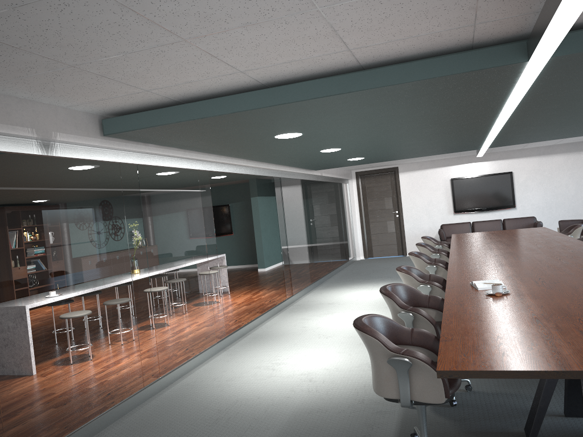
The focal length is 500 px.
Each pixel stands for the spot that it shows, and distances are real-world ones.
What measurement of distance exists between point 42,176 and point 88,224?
0.50 m

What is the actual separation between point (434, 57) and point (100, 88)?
194 centimetres

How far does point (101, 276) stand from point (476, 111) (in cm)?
328

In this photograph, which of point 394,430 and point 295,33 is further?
point 394,430

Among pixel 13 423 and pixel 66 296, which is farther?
pixel 66 296

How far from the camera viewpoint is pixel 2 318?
2.82 metres

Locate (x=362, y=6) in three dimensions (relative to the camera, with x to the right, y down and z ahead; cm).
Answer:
(30, -90, 214)

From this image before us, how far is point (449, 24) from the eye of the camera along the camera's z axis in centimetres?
248

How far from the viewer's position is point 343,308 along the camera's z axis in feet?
22.1

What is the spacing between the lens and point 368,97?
10.6ft

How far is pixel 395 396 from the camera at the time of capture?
2443mm

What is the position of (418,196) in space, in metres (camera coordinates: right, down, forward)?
(2.98, -0.53, 11.89)

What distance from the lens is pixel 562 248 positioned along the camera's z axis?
5006 mm

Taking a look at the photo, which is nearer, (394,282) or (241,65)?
(241,65)

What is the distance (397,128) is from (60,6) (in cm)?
345

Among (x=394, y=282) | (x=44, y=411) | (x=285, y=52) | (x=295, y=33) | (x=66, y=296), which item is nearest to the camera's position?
(x=295, y=33)

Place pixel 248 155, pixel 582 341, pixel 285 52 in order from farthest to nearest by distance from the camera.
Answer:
pixel 248 155
pixel 285 52
pixel 582 341

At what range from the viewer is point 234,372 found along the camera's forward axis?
14.6 ft

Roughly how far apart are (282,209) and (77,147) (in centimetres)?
425

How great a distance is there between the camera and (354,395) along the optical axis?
11.8 ft

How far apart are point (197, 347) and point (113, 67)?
9.76 ft

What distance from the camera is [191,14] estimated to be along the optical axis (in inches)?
80.2

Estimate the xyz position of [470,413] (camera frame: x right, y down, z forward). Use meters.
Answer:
(1.11, 1.21, 3.12)
